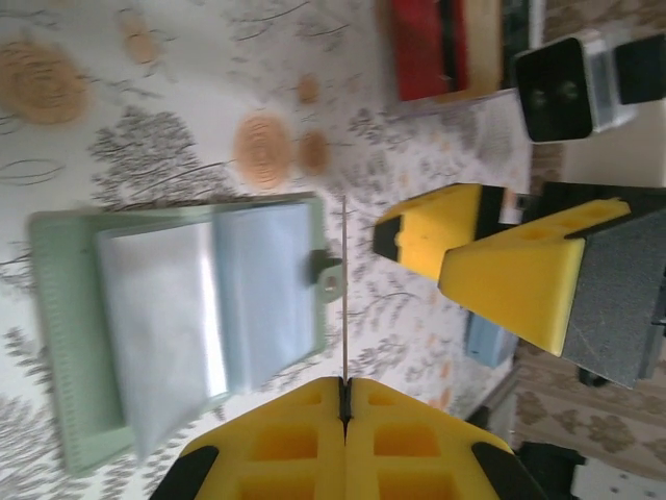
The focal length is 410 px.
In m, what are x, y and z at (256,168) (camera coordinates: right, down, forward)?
(-0.044, -0.045, 0.223)

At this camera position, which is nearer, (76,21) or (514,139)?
(76,21)

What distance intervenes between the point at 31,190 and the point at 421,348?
1.179 ft

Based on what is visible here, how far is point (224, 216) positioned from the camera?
7.93 inches

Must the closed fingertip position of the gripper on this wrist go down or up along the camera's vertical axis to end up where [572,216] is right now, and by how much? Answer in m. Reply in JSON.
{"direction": "up", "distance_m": 0.045}

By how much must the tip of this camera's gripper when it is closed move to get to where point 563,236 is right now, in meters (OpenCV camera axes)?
(0.063, -0.038, 0.022)

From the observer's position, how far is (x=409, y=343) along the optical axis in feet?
1.29

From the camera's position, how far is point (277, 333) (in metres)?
0.23

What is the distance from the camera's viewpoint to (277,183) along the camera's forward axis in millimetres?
236

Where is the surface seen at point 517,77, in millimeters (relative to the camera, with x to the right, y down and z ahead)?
(85, -81, 189)

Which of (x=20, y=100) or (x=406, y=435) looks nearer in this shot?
(x=406, y=435)

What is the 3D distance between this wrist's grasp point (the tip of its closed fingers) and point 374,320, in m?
0.24

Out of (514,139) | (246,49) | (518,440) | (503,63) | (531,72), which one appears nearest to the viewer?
(531,72)

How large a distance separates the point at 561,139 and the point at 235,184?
15.7 cm

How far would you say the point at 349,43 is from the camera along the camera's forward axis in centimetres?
27.4

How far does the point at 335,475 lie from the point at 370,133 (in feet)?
0.91

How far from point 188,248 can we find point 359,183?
14.7 centimetres

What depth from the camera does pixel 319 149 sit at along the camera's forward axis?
0.860 ft

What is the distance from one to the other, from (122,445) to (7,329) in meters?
0.07

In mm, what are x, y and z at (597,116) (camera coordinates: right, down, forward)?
(104, -53, 159)

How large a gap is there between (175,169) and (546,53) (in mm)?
170

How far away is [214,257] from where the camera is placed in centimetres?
20.3

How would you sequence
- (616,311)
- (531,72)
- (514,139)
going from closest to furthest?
(616,311), (531,72), (514,139)

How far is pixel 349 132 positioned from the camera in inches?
11.20

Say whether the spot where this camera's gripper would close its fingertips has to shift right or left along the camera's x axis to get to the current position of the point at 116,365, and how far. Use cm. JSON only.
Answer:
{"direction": "left", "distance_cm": 9.6}

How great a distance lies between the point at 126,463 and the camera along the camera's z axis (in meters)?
0.18
